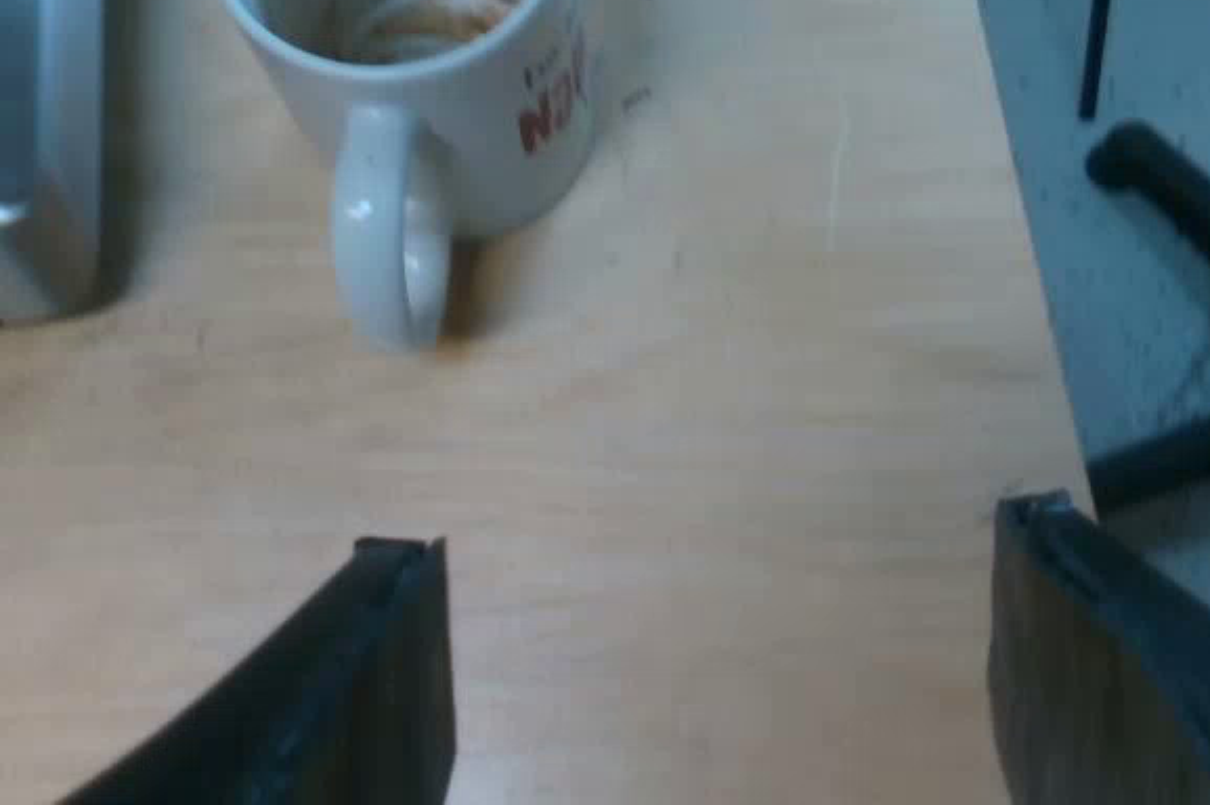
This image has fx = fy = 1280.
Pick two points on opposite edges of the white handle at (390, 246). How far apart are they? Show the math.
True span ~ 5.9 cm
Opposite edges: (390, 107), (390, 346)
Span in the image = 346 - 107 = 239 px
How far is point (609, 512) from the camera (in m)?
0.345
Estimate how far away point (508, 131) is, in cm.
31.6
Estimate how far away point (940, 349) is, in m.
0.362
